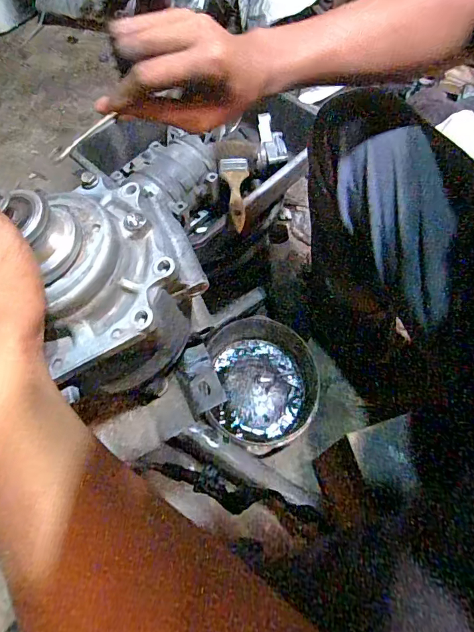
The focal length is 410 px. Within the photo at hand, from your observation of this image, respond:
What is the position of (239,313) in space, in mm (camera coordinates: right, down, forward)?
(1, -26, 738)

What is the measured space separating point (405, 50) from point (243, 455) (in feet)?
1.822

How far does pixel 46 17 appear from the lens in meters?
1.124

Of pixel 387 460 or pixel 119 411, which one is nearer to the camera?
pixel 119 411

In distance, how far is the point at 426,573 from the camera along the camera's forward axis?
18.65 inches

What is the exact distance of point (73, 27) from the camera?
1.132m

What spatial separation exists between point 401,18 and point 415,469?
48.0 centimetres

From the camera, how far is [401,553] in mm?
488

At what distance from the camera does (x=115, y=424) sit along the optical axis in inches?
13.86

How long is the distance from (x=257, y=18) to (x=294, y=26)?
0.815 m

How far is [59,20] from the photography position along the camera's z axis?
113.9cm

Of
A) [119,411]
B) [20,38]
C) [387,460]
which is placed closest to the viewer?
[119,411]

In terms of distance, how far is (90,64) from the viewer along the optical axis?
103.5 cm

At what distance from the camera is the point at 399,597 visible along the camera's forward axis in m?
0.461

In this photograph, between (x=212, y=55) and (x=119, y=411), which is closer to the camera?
(x=212, y=55)

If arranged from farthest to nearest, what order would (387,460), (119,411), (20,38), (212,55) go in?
1. (20,38)
2. (387,460)
3. (119,411)
4. (212,55)

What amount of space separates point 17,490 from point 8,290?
0.237 ft

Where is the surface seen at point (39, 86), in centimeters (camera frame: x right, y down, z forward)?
(-59.2, -69.0, 104.6)

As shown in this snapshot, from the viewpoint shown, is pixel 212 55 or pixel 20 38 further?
pixel 20 38

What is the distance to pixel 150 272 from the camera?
0.780 ft

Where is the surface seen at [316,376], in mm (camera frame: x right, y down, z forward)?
(136, 78, 783)

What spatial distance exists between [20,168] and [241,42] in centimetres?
84.1

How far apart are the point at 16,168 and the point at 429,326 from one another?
3.021 ft
